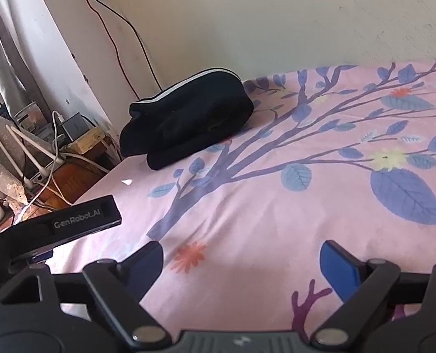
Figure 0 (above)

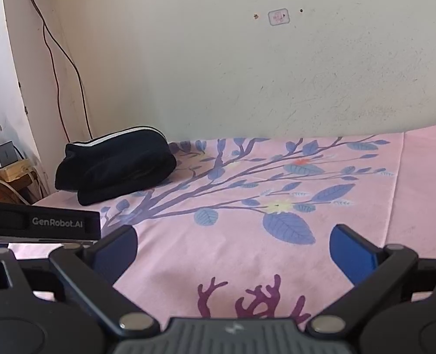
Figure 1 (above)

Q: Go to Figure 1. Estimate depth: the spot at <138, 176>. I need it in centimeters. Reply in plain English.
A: Close to 49.6 centimeters.
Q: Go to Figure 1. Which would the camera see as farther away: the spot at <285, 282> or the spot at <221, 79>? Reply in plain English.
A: The spot at <221, 79> is more distant.
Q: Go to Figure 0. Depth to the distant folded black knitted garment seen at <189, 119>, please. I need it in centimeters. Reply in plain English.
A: It's roughly 42.6 centimeters from the lens.
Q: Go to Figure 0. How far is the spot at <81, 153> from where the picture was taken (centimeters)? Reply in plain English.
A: Around 68.3 centimeters.
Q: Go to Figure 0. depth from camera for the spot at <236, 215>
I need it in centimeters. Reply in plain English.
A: It's roughly 25.1 centimeters from the lens.
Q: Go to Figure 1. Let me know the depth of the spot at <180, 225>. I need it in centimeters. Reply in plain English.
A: Somewhere near 34.5 centimeters.
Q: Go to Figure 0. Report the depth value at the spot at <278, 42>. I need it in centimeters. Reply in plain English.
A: I'd estimate 47.8 centimeters.
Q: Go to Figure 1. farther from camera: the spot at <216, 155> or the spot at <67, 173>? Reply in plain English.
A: That would be the spot at <216, 155>.
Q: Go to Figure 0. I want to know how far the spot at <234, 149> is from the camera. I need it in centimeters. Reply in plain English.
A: Around 37.0 centimeters.
